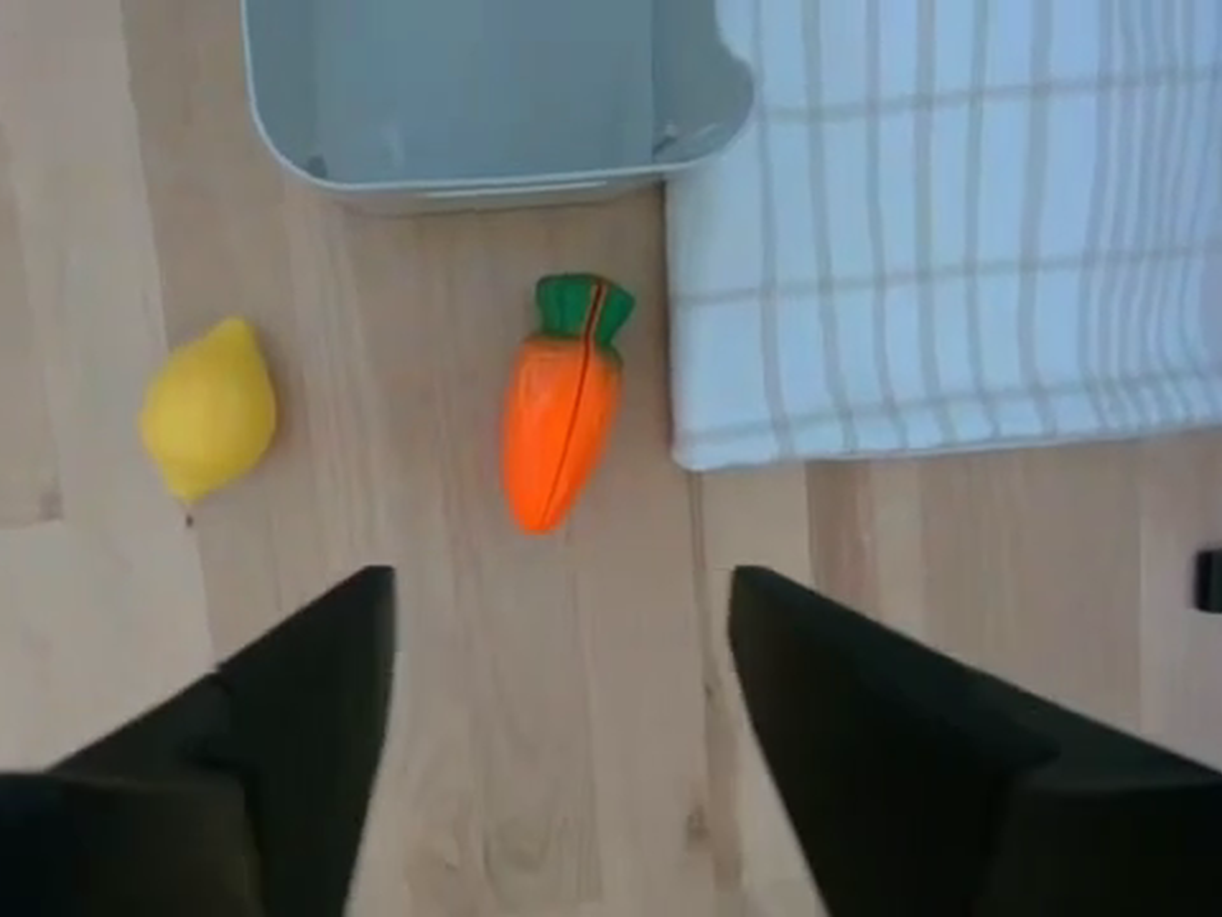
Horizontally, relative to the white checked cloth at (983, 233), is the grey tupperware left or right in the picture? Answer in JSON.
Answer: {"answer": "left"}
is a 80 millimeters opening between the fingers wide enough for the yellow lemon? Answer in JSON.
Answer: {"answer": true}
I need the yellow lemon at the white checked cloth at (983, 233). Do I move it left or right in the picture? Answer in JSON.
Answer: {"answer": "right"}
